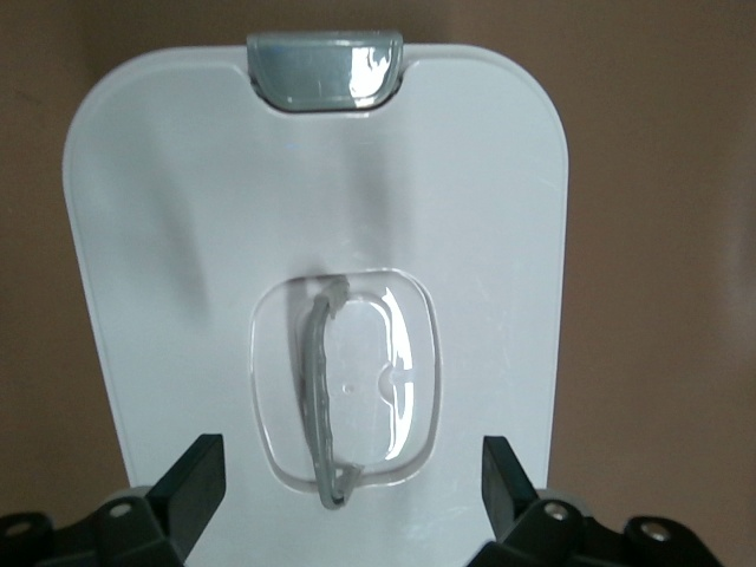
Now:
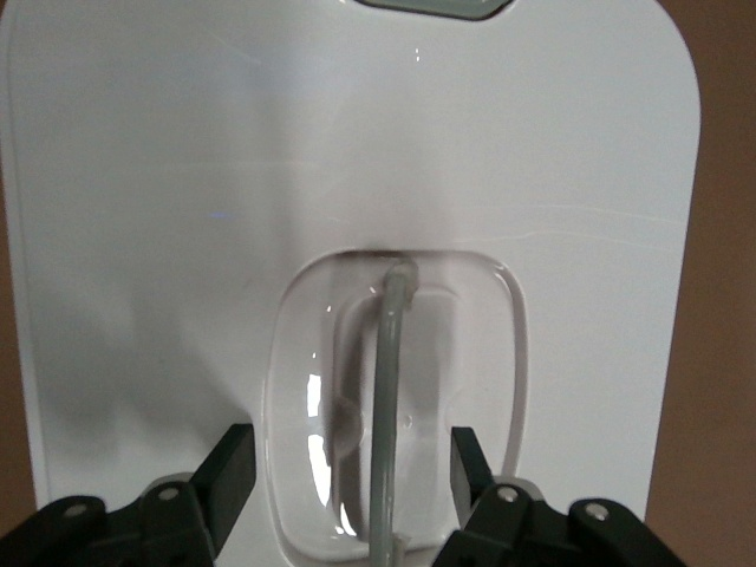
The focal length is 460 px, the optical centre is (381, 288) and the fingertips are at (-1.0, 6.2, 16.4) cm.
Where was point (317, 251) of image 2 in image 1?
[273, 280]
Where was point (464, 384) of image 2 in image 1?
[393, 361]
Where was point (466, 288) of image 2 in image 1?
[388, 295]
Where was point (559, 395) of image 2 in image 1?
[468, 366]
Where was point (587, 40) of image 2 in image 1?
[462, 110]
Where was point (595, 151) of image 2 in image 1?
[478, 189]
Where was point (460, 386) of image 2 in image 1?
[388, 363]
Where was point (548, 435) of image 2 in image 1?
[463, 395]
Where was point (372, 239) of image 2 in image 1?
[312, 269]
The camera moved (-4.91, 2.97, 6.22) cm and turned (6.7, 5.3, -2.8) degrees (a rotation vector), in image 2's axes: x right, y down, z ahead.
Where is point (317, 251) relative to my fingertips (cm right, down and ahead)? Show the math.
In image 1: (273, 280)
Lens distortion: small
Without the rotation = (273, 280) rotated by (-6.7, -5.3, 2.8) degrees = (226, 328)
Parallax in x = 226 - 317 = -91 px
Pixels from centre = 226 - 381 = -155 px
Depth = (focal length × move right - pixels from centre × move ahead) / parallax = (460 × (-4.91) - (-155) × 6.22) / (-91) = (-2258.6 - (-964.1)) / (-91) = -1294.5 / (-91) = 14.2 cm
Right of the camera = (x - centre x) × depth / focal length = (317 - 381) × 14.2 / 460 = -2.0 cm
Down from the camera = (y - centre y) × depth / focal length = (251 - 288) × 14.2 / 460 = -1.1 cm
Offset = (right, down, depth) - fingertips = (-2.0, -1.1, 14.2) - (-1.0, 6.2, 16.4) = (-1.0, -7.3, -2.2) cm
Between the fingers? no
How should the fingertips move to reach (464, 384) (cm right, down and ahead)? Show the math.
In image 1: (393, 361)
Lens distortion: small
Without the rotation = (393, 361) rotated by (-6.7, -5.3, 2.8) degrees = (345, 417)
Parallax in x = 345 - 464 = -119 px
Pixels from centre = 345 - 381 = -36 px
Depth = (focal length × move right - pixels from centre × move ahead) / parallax = (460 × (-4.91) - (-36) × 6.22) / (-119) = (-2258.6 - (-223.92)) / (-119) = -2034.68 / (-119) = 17.1 cm
Right of the camera = (x - centre x) × depth / focal length = (464 - 381) × 17.1 / 460 = 3.1 cm
Down from the camera = (y - centre y) × depth / focal length = (384 - 288) × 17.1 / 460 = 3.6 cm
Offset = (right, down, depth) - fingertips = (3.1, 3.6, 17.1) - (-1.0, 6.2, 16.4) = (4.1, -2.6, 0.7) cm
Between the fingers? no
